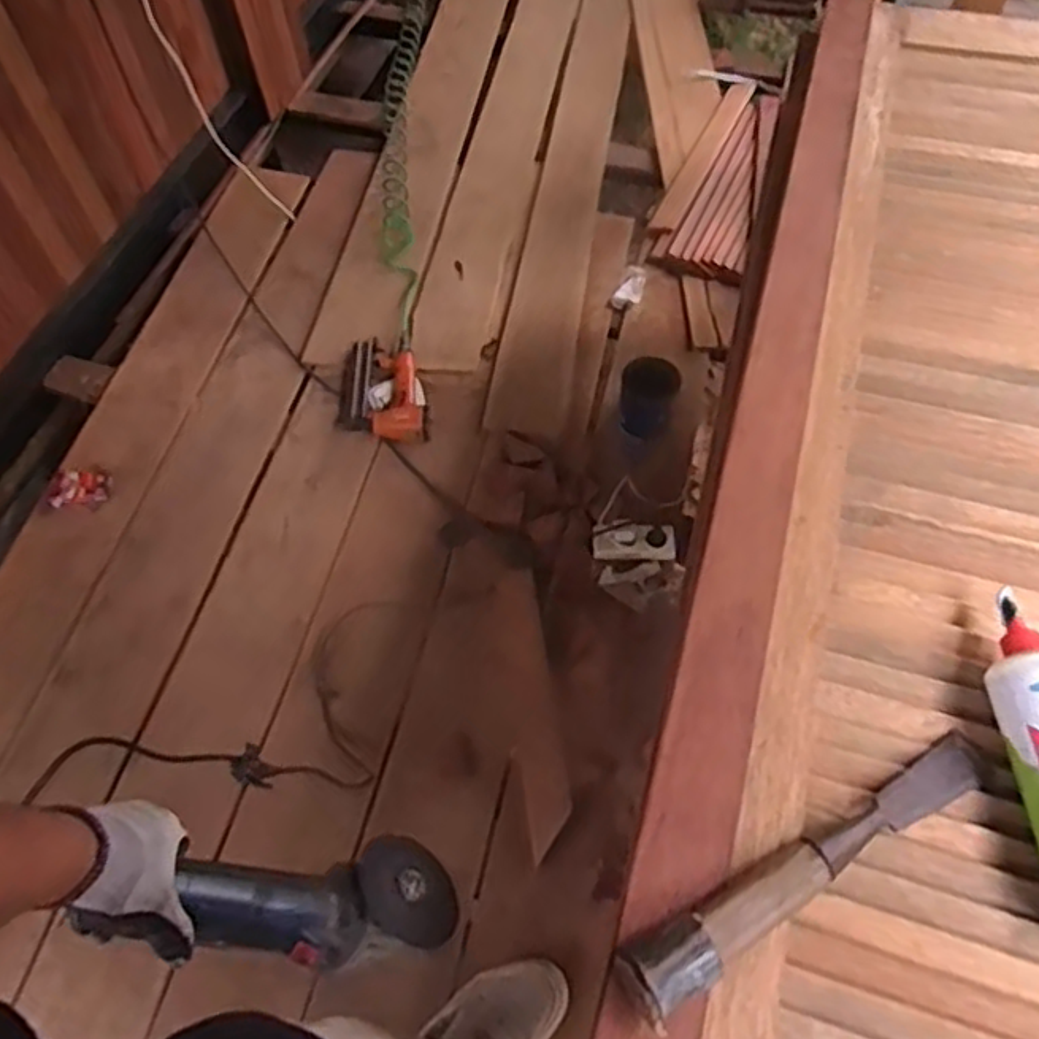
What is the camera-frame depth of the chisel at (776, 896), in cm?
60.3
